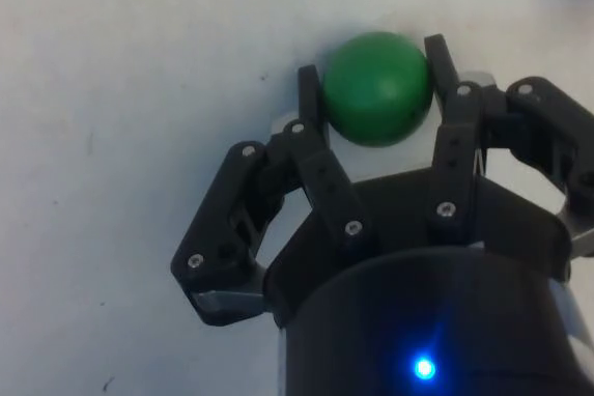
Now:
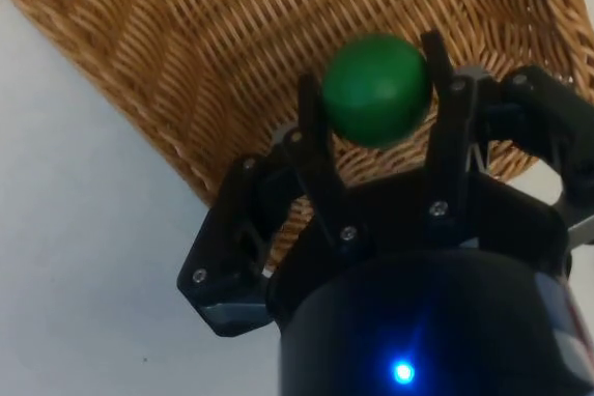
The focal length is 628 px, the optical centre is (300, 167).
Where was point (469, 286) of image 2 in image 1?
on the gripper
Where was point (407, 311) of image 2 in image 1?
on the gripper
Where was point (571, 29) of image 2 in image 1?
out of view
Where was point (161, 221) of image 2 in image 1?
out of view
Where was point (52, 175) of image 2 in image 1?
out of view
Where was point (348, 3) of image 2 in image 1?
out of view
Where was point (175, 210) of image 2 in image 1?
out of view
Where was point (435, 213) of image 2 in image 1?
moved
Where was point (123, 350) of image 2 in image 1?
out of view
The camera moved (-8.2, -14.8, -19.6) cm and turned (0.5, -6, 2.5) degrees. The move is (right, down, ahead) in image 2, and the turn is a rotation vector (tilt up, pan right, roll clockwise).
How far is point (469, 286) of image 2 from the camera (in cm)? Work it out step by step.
Same point in image 1: it moves with the camera, so can't triangulate
Depth by eye: about 11.4 cm
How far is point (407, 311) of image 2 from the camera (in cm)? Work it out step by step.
Same point in image 1: it moves with the camera, so can't triangulate
Depth by eye: about 11.1 cm
